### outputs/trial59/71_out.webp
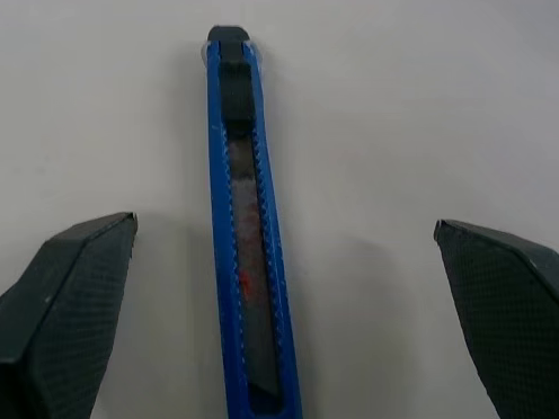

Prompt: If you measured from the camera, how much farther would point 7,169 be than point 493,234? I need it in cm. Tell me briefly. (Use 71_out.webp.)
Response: Point 7,169 is 2.1 cm farther back.

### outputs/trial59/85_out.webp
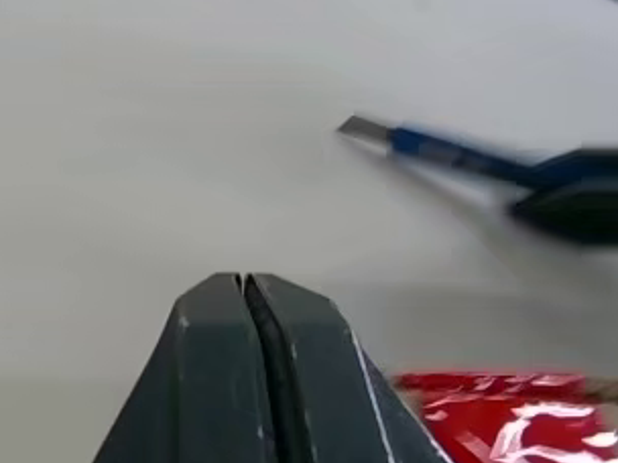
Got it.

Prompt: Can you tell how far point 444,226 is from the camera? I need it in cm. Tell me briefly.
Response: 30.5 cm, roughly.

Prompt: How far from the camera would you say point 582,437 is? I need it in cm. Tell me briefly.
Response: It's roughly 14.0 cm from the lens.

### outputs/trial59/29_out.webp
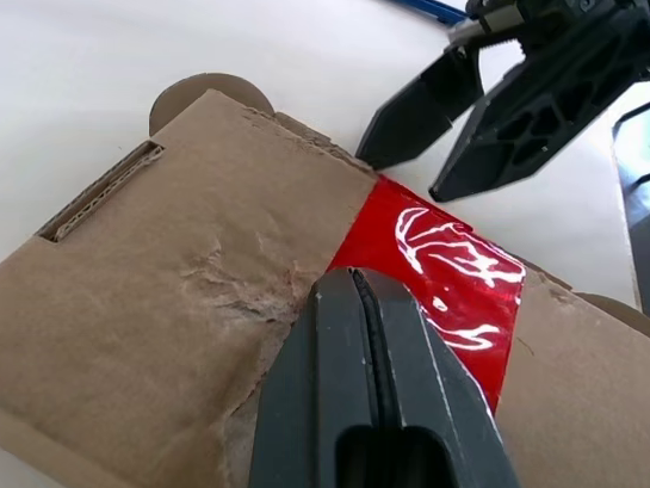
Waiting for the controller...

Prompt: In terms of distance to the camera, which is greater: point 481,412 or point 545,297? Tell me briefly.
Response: Point 545,297 is deeper.

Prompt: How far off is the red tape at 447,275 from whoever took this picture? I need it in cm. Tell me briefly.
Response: The camera is 11.8 cm from the red tape at 447,275.

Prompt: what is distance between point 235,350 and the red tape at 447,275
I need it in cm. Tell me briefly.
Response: Best guess: 5.7 cm.

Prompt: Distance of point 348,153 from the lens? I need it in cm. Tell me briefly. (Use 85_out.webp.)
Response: Estimated at 31.7 cm.

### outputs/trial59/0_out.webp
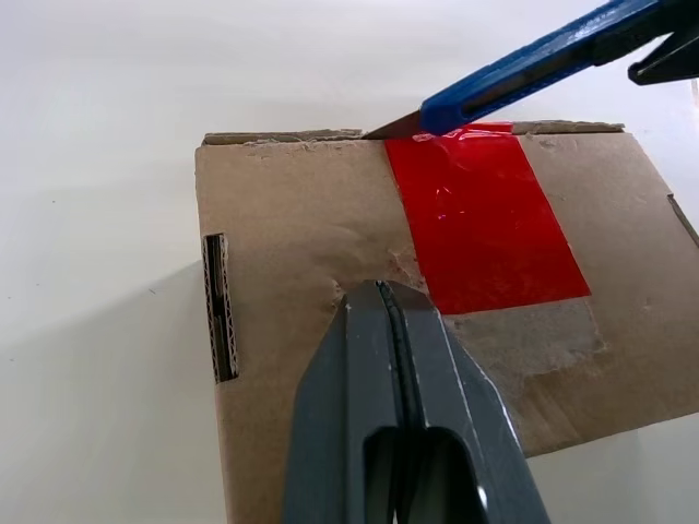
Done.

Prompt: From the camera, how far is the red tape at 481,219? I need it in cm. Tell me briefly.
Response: About 12.6 cm from the camera.

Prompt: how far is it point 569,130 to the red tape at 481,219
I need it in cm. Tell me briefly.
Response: They're about 5.8 cm apart.

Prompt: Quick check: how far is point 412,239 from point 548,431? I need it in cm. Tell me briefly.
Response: I get 5.7 cm.

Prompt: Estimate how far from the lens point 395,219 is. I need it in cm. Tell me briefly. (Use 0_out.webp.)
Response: Its depth is about 12.0 cm.

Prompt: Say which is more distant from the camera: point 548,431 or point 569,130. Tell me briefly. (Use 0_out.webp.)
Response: Point 569,130, it's more distant.

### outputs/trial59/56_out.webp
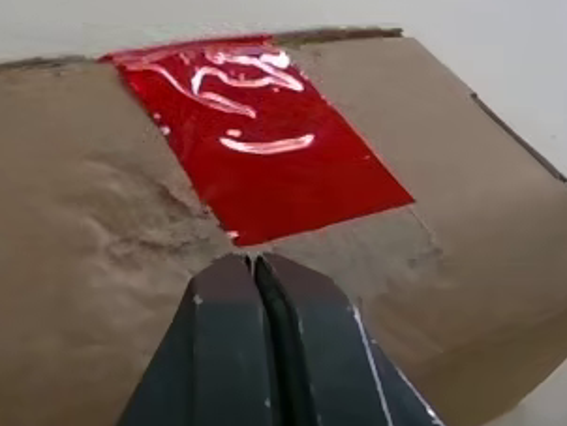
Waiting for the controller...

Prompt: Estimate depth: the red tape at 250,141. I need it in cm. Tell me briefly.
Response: 14.4 cm.

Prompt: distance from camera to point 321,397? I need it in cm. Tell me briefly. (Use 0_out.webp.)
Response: The camera is 6.2 cm from point 321,397.

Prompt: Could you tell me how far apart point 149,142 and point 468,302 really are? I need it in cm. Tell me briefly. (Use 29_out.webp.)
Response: Somewhere around 8.9 cm.

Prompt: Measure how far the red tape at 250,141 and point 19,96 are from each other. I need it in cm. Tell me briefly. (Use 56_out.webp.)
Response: Best guess: 4.4 cm.

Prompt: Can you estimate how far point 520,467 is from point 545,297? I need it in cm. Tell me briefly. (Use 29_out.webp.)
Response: Close to 4.7 cm.

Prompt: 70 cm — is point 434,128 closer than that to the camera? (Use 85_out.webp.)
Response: Yes.

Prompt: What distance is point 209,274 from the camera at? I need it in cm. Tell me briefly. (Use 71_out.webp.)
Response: That's 9.9 cm.

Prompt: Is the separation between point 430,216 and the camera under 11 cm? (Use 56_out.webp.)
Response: No.

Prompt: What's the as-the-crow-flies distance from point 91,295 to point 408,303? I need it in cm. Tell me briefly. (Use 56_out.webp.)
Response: My estimate is 5.2 cm.

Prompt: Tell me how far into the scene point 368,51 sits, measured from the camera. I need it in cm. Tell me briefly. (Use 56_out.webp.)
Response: Depth: 18.4 cm.

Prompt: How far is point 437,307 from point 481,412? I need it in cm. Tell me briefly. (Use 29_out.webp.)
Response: Straight line: 5.1 cm.

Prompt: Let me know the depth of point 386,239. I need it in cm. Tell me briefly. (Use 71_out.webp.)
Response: Approximately 11.1 cm.

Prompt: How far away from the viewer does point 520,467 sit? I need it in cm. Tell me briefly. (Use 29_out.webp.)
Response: Its depth is about 9.4 cm.

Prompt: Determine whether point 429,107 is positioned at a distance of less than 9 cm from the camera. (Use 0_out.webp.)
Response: No.

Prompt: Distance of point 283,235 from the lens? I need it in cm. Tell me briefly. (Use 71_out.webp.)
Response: Estimated at 10.7 cm.

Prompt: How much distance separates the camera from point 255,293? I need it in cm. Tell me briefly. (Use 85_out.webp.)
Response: 8.5 cm, roughly.

